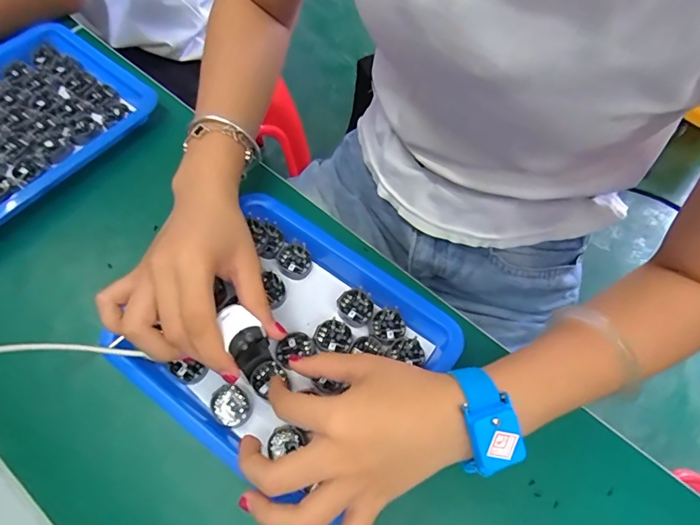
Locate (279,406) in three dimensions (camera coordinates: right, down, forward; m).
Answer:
(-0.044, 0.090, 0.290)

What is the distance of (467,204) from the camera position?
1.361ft

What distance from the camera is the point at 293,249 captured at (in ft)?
1.268

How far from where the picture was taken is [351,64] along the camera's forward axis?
141.1 cm

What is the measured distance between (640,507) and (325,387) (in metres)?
0.232

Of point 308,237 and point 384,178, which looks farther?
point 384,178

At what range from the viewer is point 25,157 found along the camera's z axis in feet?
1.349

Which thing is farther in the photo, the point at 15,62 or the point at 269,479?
the point at 15,62

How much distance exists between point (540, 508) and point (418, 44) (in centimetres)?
31.3

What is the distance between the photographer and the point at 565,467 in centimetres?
33.1

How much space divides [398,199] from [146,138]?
24.9 centimetres

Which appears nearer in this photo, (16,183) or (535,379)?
(535,379)

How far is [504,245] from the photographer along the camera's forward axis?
0.437m

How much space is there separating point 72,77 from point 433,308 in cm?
41.1

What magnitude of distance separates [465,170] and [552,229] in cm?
11.4

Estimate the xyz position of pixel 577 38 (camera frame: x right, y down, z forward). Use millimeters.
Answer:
(106, -104, 216)

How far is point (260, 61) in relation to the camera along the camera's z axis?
0.392 meters

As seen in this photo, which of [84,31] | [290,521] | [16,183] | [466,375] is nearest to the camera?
[290,521]

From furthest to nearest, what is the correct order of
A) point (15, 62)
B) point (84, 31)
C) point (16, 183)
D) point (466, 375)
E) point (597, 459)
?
point (84, 31), point (15, 62), point (16, 183), point (597, 459), point (466, 375)

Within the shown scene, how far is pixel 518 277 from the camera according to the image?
47.1 centimetres

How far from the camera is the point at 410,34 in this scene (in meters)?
0.270

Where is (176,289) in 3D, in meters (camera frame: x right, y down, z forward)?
(-0.103, 0.016, 0.275)

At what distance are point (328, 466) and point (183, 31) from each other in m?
0.624
